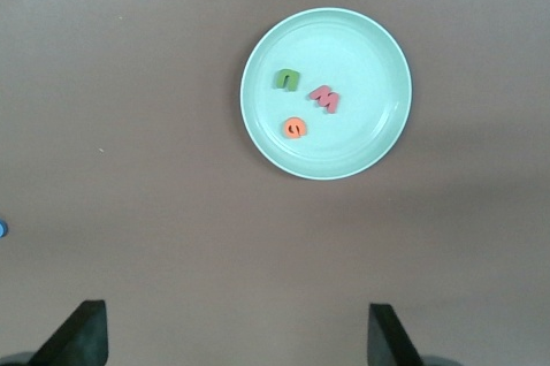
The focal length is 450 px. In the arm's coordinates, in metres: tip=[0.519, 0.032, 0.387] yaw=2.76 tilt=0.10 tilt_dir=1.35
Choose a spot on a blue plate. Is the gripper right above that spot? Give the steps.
Blue plate: pixel (338, 48)
Spot straight below the gripper: (253, 136)
Offset right in the image: about 0.101 m
Offset up in the image: about 0.099 m
Image right, in the arm's axes = (cos(yaw), sin(yaw)) = (cos(2.76), sin(2.76)) = (-0.928, 0.372)
Image up, in the arm's axes = (-sin(yaw), cos(yaw)) = (-0.372, -0.928)
Move = offset right * image right + offset up * image up = 0.101 * (-0.928, 0.372) + 0.099 * (-0.372, -0.928) = (-0.131, -0.054) m
Goal = tip + move = (0.519, 0.032) + (-0.131, -0.054) = (0.388, -0.022) m
Distance to move = sqrt((-0.131)^2 + (-0.054)^2) = 0.142 m
Lined up (within 0.02 m)? 0.142 >= 0.02, so no
